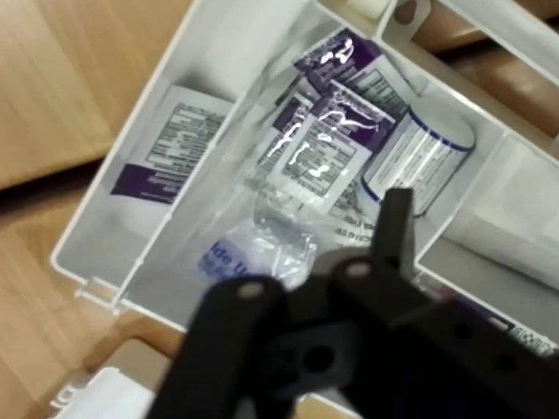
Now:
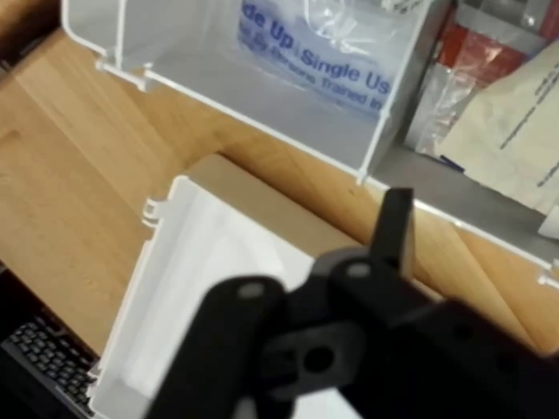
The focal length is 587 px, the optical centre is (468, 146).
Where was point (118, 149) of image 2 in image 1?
[24, 328]
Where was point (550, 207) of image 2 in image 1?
hidden
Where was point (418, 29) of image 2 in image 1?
hidden
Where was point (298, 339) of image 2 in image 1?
on the gripper
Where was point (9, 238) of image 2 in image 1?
out of view
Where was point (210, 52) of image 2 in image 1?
[168, 273]
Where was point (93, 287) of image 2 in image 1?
out of view
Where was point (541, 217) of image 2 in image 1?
hidden
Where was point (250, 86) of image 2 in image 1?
hidden
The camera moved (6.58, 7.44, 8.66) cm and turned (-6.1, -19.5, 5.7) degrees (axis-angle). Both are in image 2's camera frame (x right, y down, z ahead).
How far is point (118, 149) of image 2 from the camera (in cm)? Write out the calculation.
Same point in image 1: (24, 328)
Lens distortion: small
With the camera's turn undone = (24, 328) rotated by (6.1, 19.5, -5.7) degrees = (301, 264)
Shift in x = 301 - 118 = 183 px
Pixels from centre = 301 - 468 = -167 px
Depth = (focal length * move right - pixels from centre * move ahead) / shift = (587 * 6.58 - (-167) * 8.66) / 183 = (3862.46 - (-1446.22)) / 183 = 5308.68 / 183 = 29.0 cm
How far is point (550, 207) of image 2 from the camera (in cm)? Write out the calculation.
Same point in image 1: hidden, so can't triangulate
Depth: about 21.2 cm
